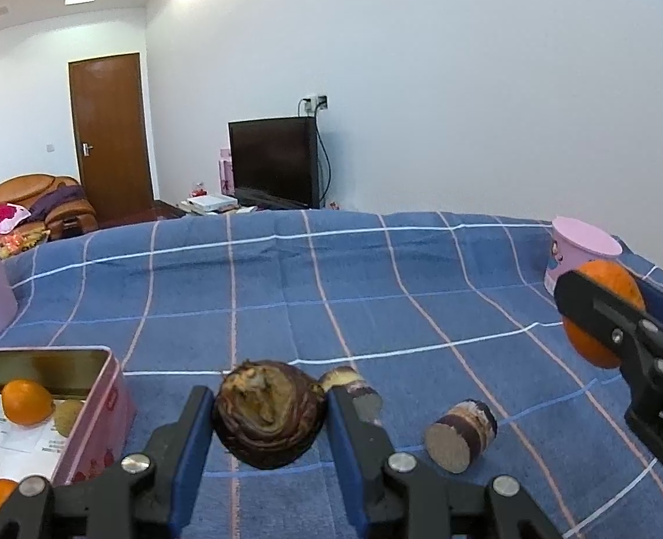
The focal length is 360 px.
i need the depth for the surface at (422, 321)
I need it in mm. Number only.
317

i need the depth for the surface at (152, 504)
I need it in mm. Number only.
55

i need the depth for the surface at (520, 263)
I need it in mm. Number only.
423

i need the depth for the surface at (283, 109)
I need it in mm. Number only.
1834

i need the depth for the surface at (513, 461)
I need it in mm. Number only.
170

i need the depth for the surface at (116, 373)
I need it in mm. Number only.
176

